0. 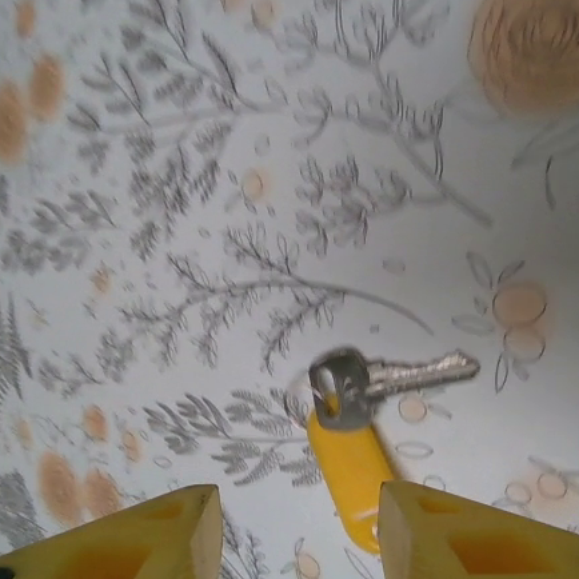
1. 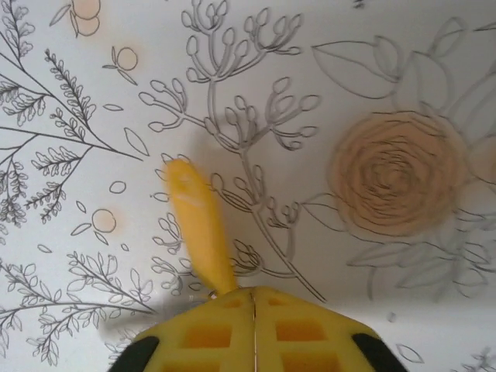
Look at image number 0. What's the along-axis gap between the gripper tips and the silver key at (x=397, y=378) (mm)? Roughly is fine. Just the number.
60
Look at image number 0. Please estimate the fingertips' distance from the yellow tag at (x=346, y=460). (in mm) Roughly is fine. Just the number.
69
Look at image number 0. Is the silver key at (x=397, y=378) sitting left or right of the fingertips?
right
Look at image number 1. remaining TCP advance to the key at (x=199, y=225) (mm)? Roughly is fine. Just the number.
14
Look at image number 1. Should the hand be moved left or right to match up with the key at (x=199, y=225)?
left
